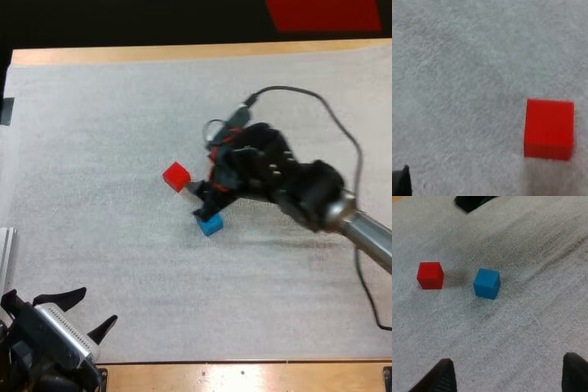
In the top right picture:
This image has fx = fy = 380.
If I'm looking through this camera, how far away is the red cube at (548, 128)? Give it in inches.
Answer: 11.8in
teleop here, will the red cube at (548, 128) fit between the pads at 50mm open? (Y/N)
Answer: Y
